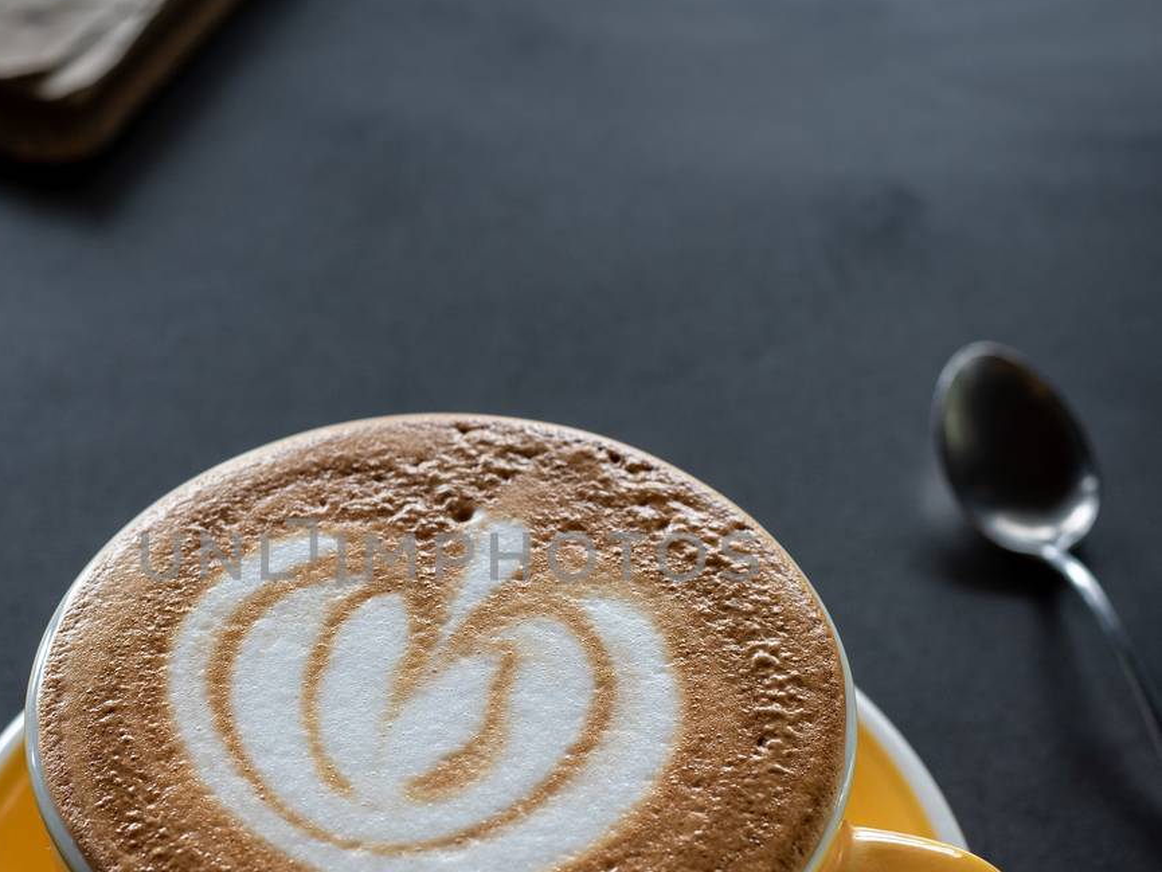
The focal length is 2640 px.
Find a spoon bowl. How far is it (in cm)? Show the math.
Position in the image: (1014, 452)
Edges: (961, 348), (1065, 548)
Apparent size = √((1065 - 961)² + (548 - 348)²) = 225 px
Actual size ≈ 4.0 cm
Depth = focal length · actual size / apparent size = 2640 · 4.0 / 225 = 46.9 cm
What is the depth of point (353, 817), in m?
0.314
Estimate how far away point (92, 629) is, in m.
0.333
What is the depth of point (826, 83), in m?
0.572
